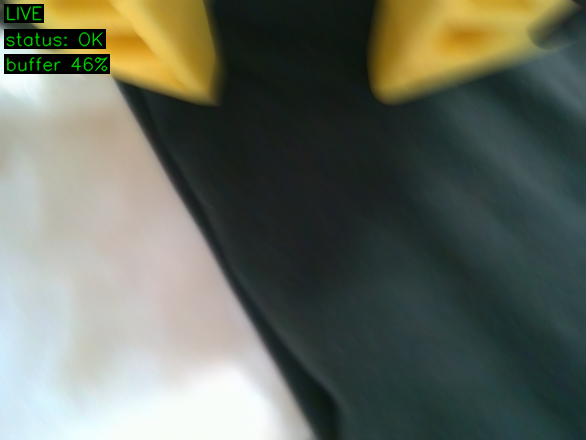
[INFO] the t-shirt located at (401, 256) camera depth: 87 millimetres.
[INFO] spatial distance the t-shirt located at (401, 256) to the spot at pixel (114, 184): 71 millimetres.
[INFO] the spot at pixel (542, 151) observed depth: 97 millimetres.
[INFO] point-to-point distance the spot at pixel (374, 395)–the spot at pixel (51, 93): 104 millimetres.
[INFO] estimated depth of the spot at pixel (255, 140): 89 millimetres.
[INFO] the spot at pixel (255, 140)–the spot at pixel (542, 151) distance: 77 millimetres.
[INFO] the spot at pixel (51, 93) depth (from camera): 84 millimetres.
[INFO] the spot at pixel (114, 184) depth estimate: 85 millimetres.
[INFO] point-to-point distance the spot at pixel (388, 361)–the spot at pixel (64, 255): 79 millimetres.
